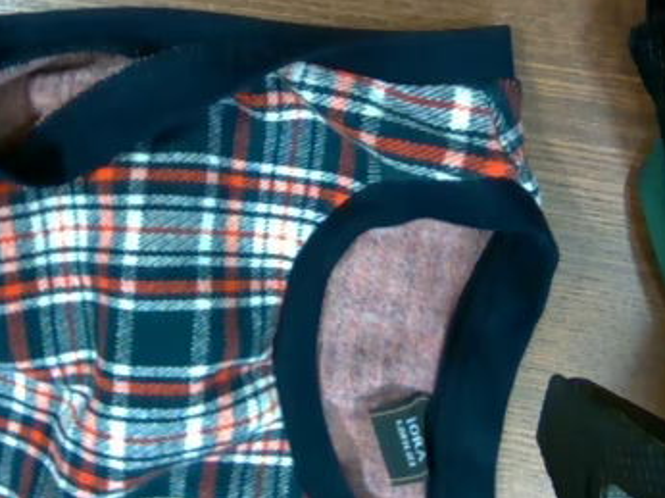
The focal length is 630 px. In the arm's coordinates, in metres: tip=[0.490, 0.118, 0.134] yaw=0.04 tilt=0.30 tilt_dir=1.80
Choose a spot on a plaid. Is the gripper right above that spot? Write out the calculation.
Plaid: pixel (79, 295)
Where the gripper would land: (278, 222)
Gap right in the image ≈ -0.073 m
Gap up in the image ≈ -0.028 m
Image right, in the arm's axes = (cos(yaw), sin(yaw)) = (cos(0.04), sin(0.04)) = (0.999, 0.040)
Image up, in the arm's axes = (-sin(yaw), cos(yaw)) = (-0.040, 0.999)
Move = gap right × image right + gap up × image up = -0.073 × (0.999, 0.040) + (-0.028) × (-0.040, 0.999) = (-0.072, -0.031) m
Target = tip + move = (0.490, 0.118) + (-0.072, -0.031) = (0.418, 0.087) m
Length of the move = √((-0.072)² + (-0.031)²) = 0.078 m
Lined up (within 0.02 m)? 0.078 ≥ 0.02, so no
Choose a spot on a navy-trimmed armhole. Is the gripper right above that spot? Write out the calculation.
Navy-trimmed armhole: pixel (485, 204)
Where the gripper would land: (278, 222)
Gap right in the image ≈ 0.072 m
Gap up in the image ≈ 0.008 m
Image right, in the arm's axes = (cos(yaw), sin(yaw)) = (cos(0.04), sin(0.04)) = (0.999, 0.040)
Image up, in the arm's axes = (-sin(yaw), cos(yaw)) = (-0.040, 0.999)
Move = gap right × image right + gap up × image up = 0.072 × (0.999, 0.040) + 0.008 × (-0.040, 0.999) = (0.072, 0.011) m
Target = tip + move = (0.490, 0.118) + (0.072, 0.011) = (0.562, 0.129) m
Length of the move = √(0.072² + 0.011²) = 0.073 m
Lined up (within 0.02 m)? 0.073 ≥ 0.02, so no
